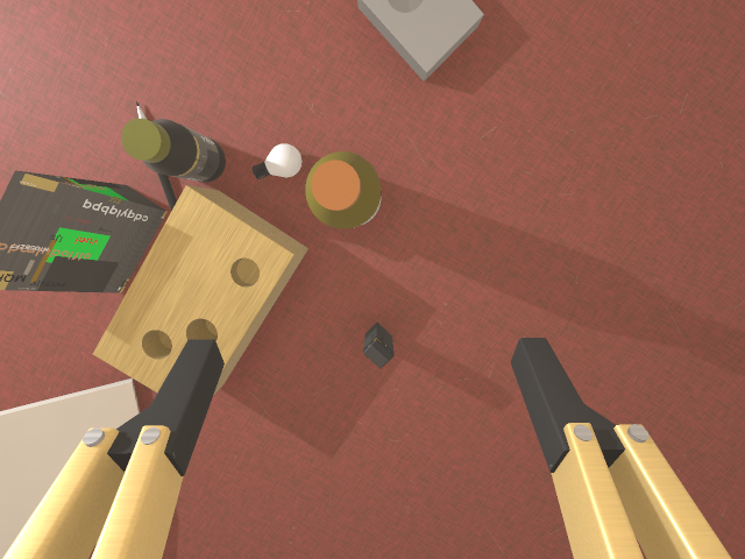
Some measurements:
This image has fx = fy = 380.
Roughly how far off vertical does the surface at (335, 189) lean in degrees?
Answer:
90
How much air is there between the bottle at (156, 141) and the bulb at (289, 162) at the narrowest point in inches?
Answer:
1.3
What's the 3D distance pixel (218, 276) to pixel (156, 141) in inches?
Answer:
4.5
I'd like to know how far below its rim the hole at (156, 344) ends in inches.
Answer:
1.1
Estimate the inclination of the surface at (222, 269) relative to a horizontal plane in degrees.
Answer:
0
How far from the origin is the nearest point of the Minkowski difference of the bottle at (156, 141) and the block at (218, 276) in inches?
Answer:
0.4
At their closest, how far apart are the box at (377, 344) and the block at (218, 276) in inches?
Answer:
3.9
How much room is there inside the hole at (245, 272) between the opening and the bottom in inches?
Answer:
0.6
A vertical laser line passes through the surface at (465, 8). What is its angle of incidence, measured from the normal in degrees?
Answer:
0
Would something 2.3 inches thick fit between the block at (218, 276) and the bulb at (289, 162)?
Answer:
No.
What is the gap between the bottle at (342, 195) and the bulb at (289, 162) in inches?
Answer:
1.2
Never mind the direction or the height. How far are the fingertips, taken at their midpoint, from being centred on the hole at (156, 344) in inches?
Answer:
8.2
